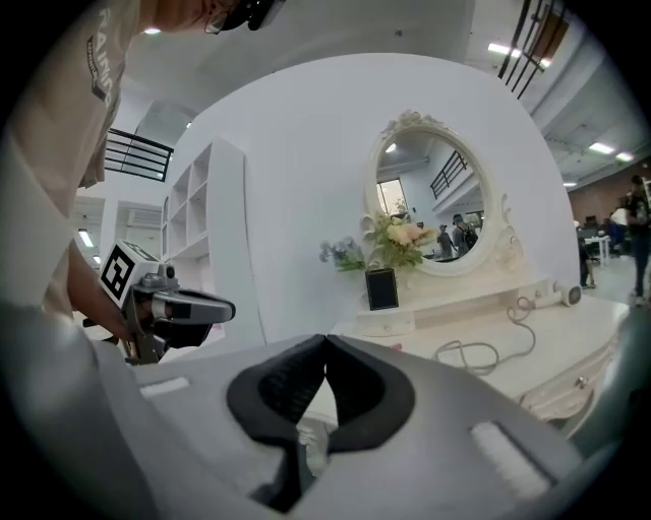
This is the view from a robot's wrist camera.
**Which has the larger depth value, the point at (230, 226) or the point at (192, 298)?**
The point at (230, 226)

**If I'm looking through this camera, how far away is the point at (418, 210)? [cm]**
Approximately 57.5cm

**Say the depth of the point at (234, 165). [cm]**
Approximately 83.8cm

**Compute the depth of the point at (436, 261) in camera coordinates. [cm]**
Approximately 51.0cm

**Find the distance between the point at (274, 246) and the camera. [cm]**
Approximately 82.0cm

**how far away is the point at (435, 169) from the camera in this shot
[cm]**
Approximately 53.9cm

**What's the straight distance from the point at (436, 261) over to the point at (274, 246)? [cm]**
Approximately 77.5cm

